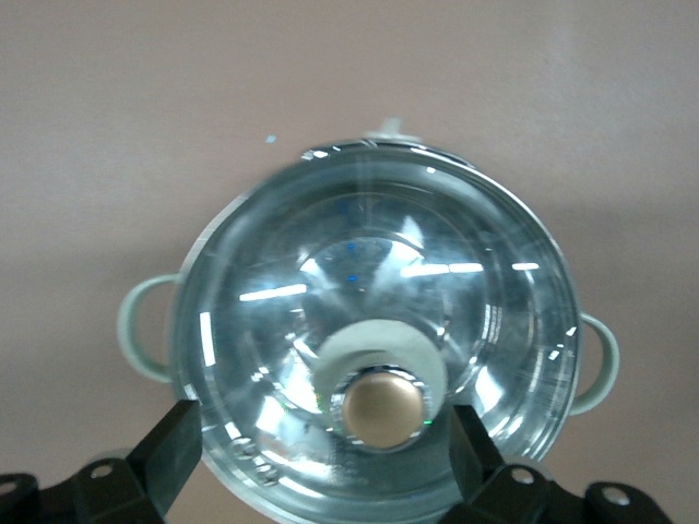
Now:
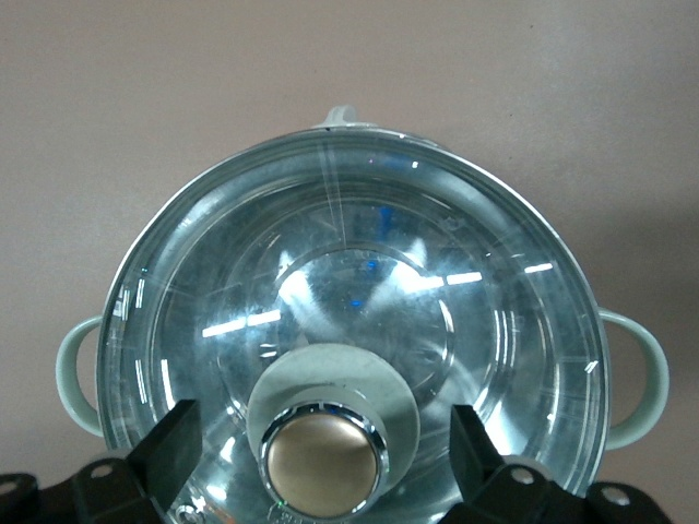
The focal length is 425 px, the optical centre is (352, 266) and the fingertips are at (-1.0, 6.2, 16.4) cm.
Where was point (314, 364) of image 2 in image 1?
[371, 335]
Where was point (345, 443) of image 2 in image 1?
[401, 396]
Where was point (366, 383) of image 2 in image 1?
[410, 353]
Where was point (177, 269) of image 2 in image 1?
[236, 248]
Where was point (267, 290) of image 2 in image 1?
[297, 266]
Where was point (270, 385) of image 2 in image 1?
[336, 350]
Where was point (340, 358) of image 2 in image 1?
[390, 331]
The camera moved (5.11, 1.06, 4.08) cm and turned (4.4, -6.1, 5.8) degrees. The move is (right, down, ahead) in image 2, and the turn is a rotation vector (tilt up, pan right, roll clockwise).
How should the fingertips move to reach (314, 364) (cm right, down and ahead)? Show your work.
Match in image 1: (371, 335)
Lens distortion: small
Corrected for the turn = (371, 335) rotated by (-4.4, 6.1, -5.8) degrees = (426, 365)
Parallax in x = 426 - 314 = 112 px
Pixels from centre = 426 - 352 = 74 px
Depth = (focal length × move right - pixels from centre × move ahead) / parallax = (425 × 5.11 - 74 × 4.08) / 112 = (2171.75 - 301.92) / 112 = 1869.83 / 112 = 16.7 cm
Right of the camera = (x - centre x) × depth / focal length = (314 - 352) × 16.7 / 425 = -1.5 cm
Down from the camera = (y - centre y) × depth / focal length = (364 - 266) × 16.7 / 425 = 3.9 cm
From the fingertips = (right, down, depth) - fingertips = (-1.5, 3.9, 16.7) - (-1.0, 6.2, 16.4) = (-0.5, -2.3, 0.3) cm
Between the fingers? no
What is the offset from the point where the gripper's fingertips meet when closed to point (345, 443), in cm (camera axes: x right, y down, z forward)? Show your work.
Match in image 1: (401, 396)
Lens distortion: small
Corrected for the turn = (401, 396) rotated by (-4.4, 6.1, -5.8) degrees = (465, 427)
Parallax in x = 465 - 345 = 120 px
Pixels from centre = 465 - 352 = 113 px
Depth = (focal length × move right - pixels from centre × move ahead) / parallax = (425 × 5.11 - 113 × 4.08) / 120 = (2171.75 - 461.04) / 120 = 1710.71 / 120 = 14.3 cm
Right of the camera = (x - centre x) × depth / focal length = (345 - 352) × 14.3 / 425 = -0.2 cm
Down from the camera = (y - centre y) × depth / focal length = (443 - 266) × 14.3 / 425 = 6.0 cm
From the fingertips = (right, down, depth) - fingertips = (-0.2, 6.0, 14.3) - (-1.0, 6.2, 16.4) = (0.8, -0.2, -2.1) cm
Between the fingers? yes
